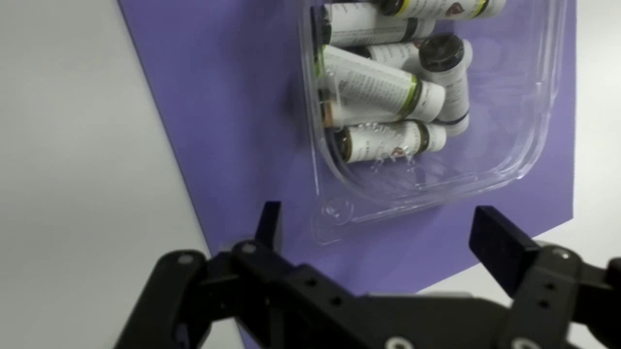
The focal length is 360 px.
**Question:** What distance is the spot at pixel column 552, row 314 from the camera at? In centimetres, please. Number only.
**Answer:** 8.1

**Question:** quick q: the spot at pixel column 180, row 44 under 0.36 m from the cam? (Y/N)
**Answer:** Y

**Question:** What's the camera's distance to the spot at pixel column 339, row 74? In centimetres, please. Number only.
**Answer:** 19.0

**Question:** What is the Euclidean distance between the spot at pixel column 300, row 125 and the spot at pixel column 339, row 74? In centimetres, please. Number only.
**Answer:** 5.0

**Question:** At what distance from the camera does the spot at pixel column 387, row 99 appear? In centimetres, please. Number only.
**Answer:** 19.4

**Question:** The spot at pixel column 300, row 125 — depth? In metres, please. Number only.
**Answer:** 0.229

